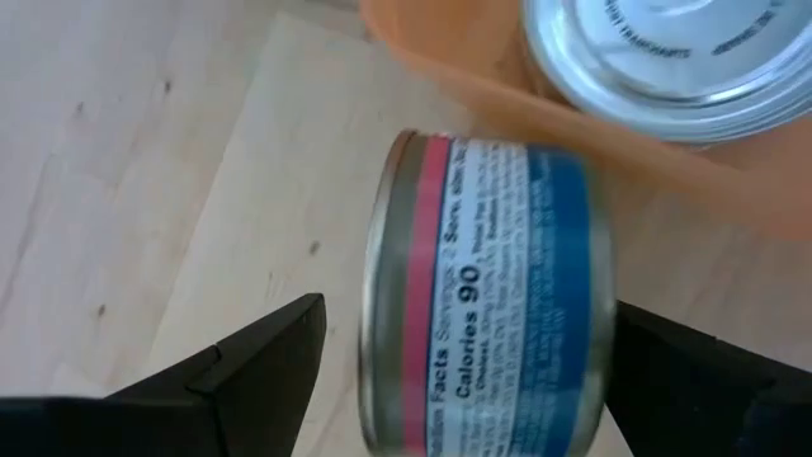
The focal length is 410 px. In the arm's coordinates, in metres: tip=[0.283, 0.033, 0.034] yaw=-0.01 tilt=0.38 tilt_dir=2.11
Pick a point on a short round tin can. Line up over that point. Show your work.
Short round tin can: at (489, 292)
Going straight down, the gripper lands at: (447, 304)
Offset right in the picture ≈ 0.012 m
Offset up in the picture ≈ 0.010 m
Picture right, in the arm's axes = (cos(yaw), sin(yaw)) = (cos(-0.01), sin(-0.01)) = (1.000, -0.010)
Picture up, in the arm's axes = (-sin(yaw), cos(yaw)) = (0.010, 1.000)
Move = offset right × picture right + offset up × picture up = 0.012 × (1.000, -0.010) + 0.010 × (0.010, 1.000) = (0.012, 0.010) m
Goal = tip + move = (0.283, 0.033) + (0.012, 0.010) = (0.295, 0.043) m
Distance to move = √(0.012² + 0.010²) = 0.016 m
Lined up already (within 0.02 m)? 0.016 < 0.02, so yes
